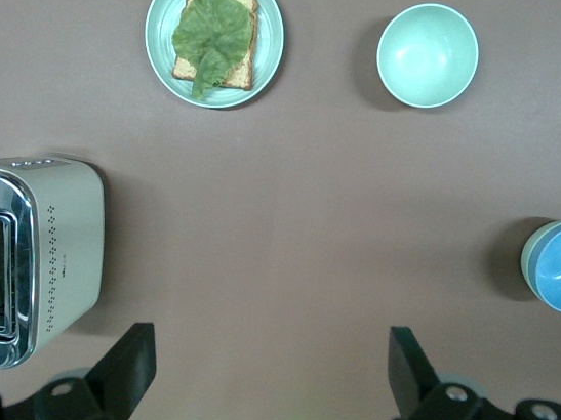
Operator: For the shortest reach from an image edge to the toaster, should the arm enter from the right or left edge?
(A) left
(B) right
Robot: A
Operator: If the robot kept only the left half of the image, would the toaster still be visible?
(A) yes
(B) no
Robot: A
